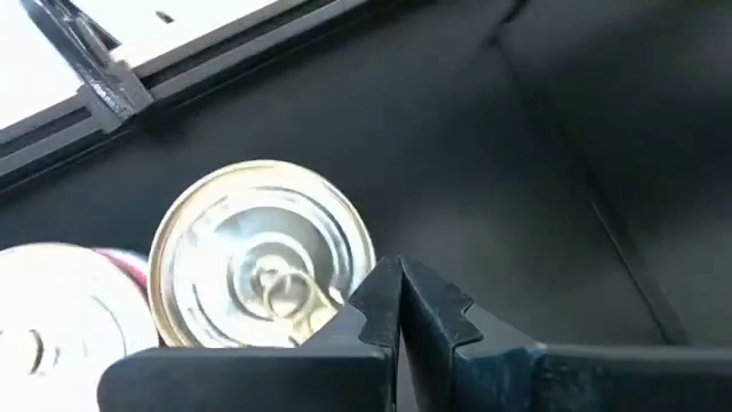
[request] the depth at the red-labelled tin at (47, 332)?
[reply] It's about 12.3 centimeters away.
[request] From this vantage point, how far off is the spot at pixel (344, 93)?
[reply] Maybe 19.3 centimeters.
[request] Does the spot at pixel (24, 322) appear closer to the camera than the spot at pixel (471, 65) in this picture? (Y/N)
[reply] Y
